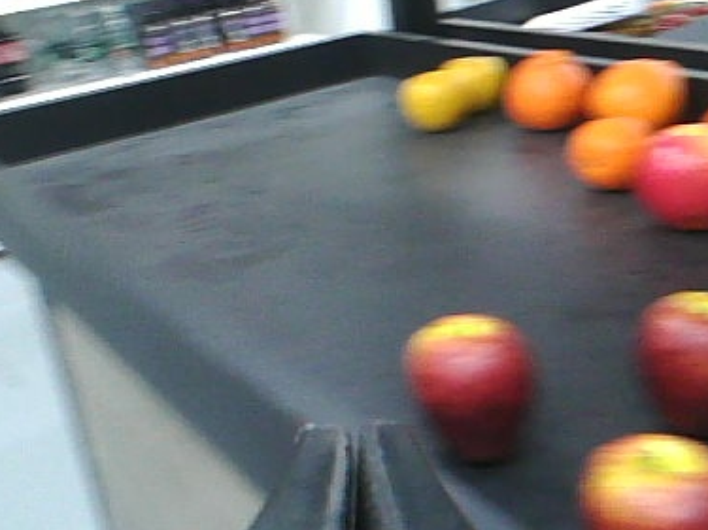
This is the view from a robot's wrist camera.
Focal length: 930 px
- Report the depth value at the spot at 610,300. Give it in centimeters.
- roughly 72.9 cm
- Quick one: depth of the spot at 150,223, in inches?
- roughly 39.5 in
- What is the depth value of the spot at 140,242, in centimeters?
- roughly 95.4 cm
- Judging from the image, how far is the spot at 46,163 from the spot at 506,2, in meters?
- roughly 0.878 m
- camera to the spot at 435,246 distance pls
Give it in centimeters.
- roughly 86.7 cm
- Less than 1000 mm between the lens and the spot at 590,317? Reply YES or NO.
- YES
